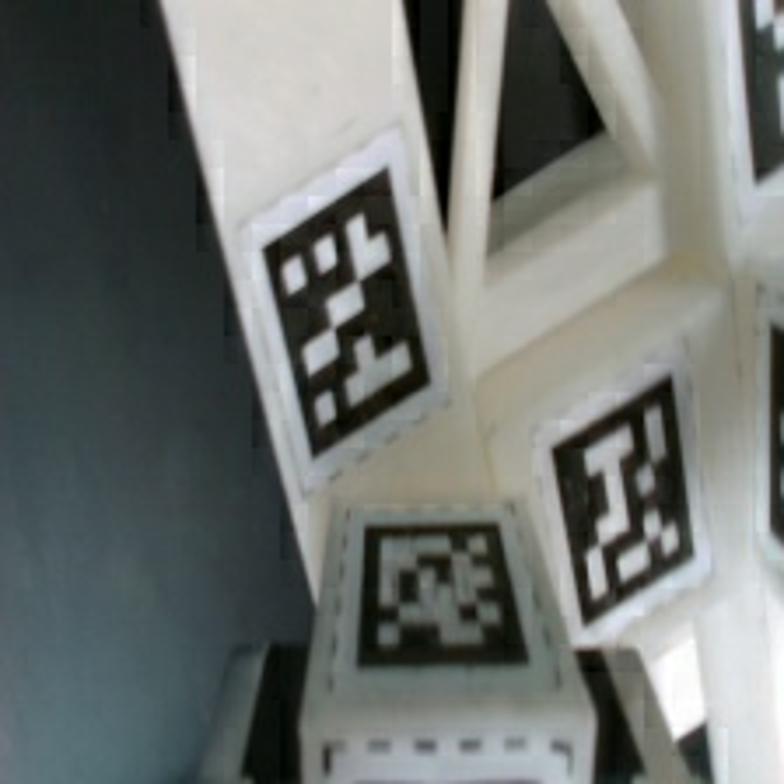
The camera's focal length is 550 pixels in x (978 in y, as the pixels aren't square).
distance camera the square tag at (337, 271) Somewhere near 83 millimetres.
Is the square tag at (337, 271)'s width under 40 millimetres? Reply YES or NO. YES
